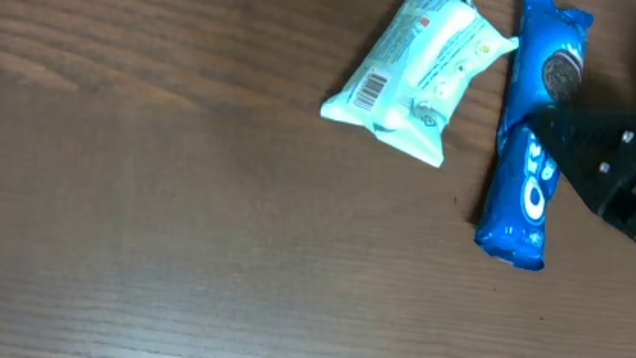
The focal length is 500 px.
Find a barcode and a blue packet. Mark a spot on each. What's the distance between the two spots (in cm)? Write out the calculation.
Barcode: pixel (370, 90), depth ≈ 31.0 cm
Blue packet: pixel (548, 58), depth ≈ 33.4 cm
Offset across the image ≈ 12.6 cm
Depth offset = 33.4 - 31.0 = 2.4 cm
Distance = √(offset across the image² + depth offset²) = √(12.6² + 2.4²) = 12.8 cm
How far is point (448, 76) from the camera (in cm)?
32.2
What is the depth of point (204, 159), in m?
0.32
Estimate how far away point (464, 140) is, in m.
0.36
